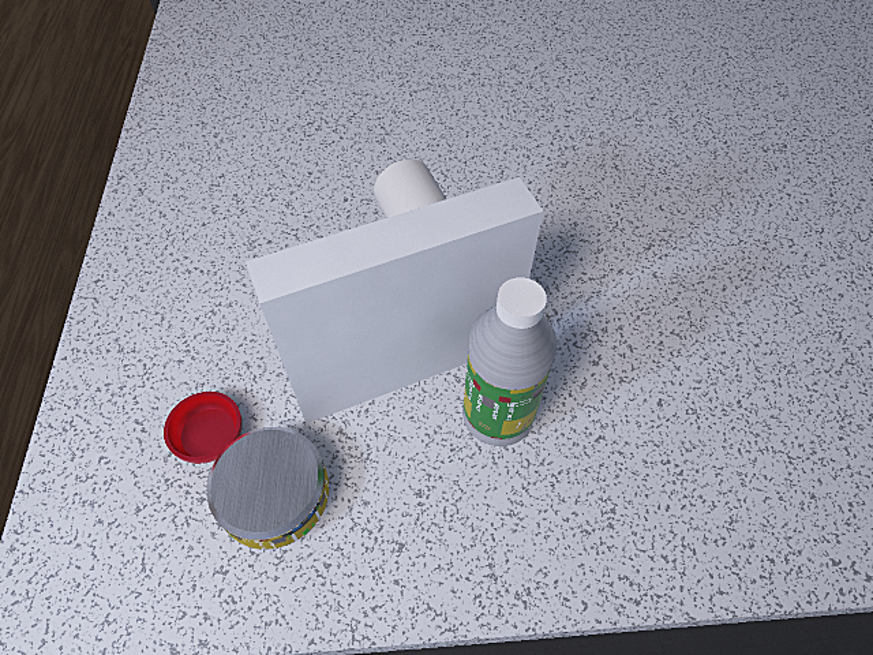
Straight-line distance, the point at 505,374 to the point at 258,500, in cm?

20 cm

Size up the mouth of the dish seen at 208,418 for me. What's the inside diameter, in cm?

5 cm

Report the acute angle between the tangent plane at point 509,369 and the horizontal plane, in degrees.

63 degrees

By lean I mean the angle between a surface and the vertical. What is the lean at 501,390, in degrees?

0 degrees

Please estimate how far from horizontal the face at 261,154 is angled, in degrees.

0 degrees

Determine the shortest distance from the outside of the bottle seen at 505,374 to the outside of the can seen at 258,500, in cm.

12 cm

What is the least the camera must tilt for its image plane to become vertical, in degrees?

57 degrees

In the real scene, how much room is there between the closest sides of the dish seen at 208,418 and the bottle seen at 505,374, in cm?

18 cm

